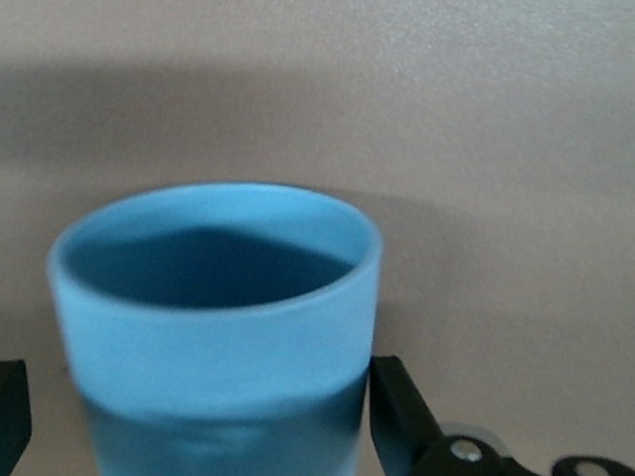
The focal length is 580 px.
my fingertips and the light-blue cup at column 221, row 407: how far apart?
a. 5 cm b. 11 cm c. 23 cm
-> a. 5 cm
